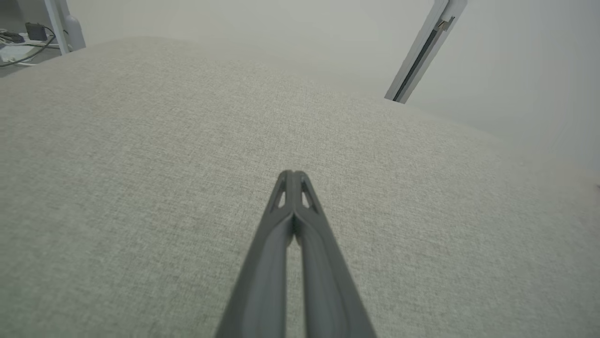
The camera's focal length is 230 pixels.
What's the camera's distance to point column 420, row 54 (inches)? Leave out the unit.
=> 24.9
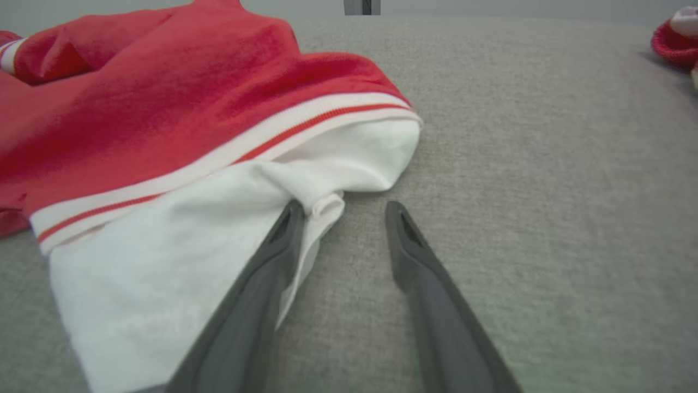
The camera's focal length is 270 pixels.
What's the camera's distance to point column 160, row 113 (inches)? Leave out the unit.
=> 4.4
